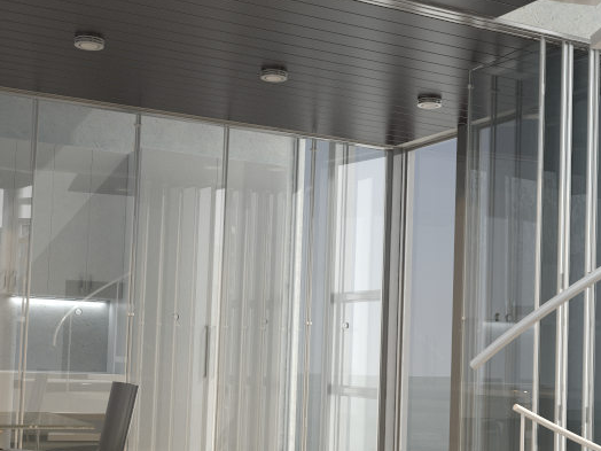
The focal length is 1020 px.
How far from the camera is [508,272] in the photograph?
507 centimetres

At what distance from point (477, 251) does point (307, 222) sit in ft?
7.22

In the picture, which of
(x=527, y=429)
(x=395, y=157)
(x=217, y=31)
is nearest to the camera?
(x=527, y=429)

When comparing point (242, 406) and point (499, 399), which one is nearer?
point (499, 399)

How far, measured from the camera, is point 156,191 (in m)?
6.85

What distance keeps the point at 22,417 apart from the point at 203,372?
2015mm

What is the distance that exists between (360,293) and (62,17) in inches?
132

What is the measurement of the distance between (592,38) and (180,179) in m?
3.17

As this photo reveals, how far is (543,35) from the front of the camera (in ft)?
16.4

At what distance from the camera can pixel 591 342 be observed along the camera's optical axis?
497 cm

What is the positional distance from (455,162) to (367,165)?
0.74m

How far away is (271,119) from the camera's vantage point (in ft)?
23.1

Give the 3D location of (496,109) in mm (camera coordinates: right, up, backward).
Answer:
(1012, 597, -5310)

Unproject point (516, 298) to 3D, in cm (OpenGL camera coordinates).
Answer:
(106, -36, -498)

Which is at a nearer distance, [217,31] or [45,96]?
[217,31]

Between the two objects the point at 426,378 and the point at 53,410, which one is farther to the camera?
the point at 426,378

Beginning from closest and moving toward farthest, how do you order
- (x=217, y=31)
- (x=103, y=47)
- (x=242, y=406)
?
(x=217, y=31) → (x=103, y=47) → (x=242, y=406)

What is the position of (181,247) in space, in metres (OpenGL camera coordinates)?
(-0.81, -0.15, -6.92)

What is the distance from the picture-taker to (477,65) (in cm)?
558

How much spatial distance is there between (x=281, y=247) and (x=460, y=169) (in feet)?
4.49

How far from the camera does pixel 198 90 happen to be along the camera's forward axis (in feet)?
20.7

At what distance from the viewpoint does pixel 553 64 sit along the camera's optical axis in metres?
5.10

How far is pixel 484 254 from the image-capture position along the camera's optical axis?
5.28 meters
